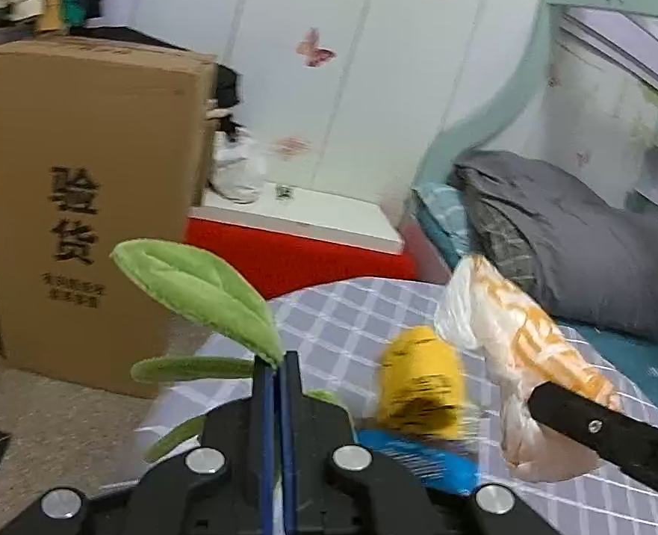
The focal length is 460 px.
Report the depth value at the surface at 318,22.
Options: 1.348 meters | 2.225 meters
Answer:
1.348 meters
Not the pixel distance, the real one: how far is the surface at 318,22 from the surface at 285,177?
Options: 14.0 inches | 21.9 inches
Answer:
21.9 inches
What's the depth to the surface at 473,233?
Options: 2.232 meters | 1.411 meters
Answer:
1.411 meters
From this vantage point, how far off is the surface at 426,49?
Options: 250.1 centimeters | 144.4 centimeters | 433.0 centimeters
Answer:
144.4 centimeters
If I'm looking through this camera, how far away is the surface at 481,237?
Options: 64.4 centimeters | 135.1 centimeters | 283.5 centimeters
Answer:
135.1 centimeters
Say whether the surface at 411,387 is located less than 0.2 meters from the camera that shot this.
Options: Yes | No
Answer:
No
